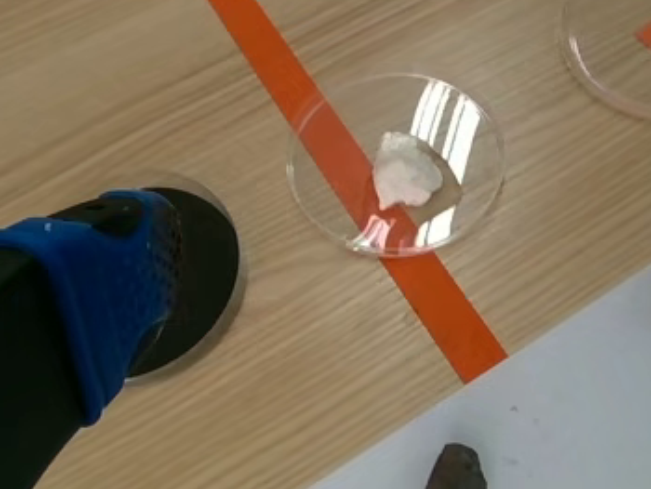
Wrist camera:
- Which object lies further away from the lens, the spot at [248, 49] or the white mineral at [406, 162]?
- the spot at [248, 49]
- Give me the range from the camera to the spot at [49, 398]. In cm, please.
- about 9.2 centimetres
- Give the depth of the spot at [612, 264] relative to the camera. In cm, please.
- about 27.6 centimetres
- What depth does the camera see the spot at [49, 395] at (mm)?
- about 92 millimetres
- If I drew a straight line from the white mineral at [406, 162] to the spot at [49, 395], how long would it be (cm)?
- about 21.2 centimetres
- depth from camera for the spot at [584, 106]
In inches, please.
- about 12.1 inches
